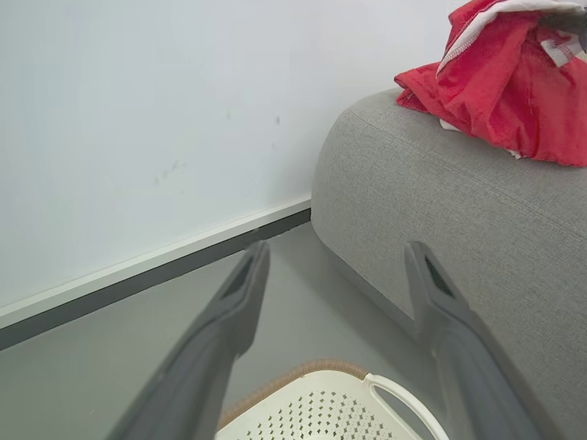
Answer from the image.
The vector from the seat at column 552, row 253 to the clothing at column 517, row 106 has a length of 6.1 in.
Taking depth into account, the surface at column 481, row 373 and the surface at column 420, row 76 are 18.2 in apart.
Measured from the camera, the seat at column 552, row 253 is 11.6 in away.
Between the clothing at column 517, row 106 and the surface at column 104, row 62, the one closer to the camera is the clothing at column 517, row 106.
